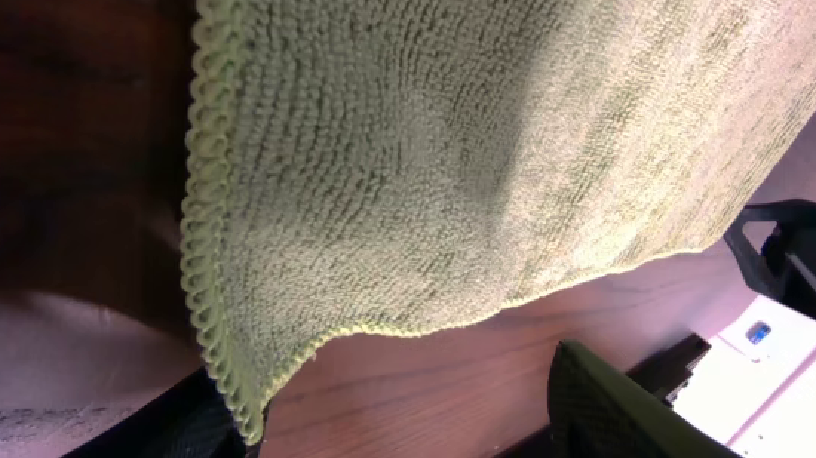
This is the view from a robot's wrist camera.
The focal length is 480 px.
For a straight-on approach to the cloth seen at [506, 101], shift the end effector 0.022m to the right and 0.046m up.
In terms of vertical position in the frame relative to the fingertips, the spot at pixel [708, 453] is further down.
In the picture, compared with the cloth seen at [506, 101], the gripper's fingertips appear lower.
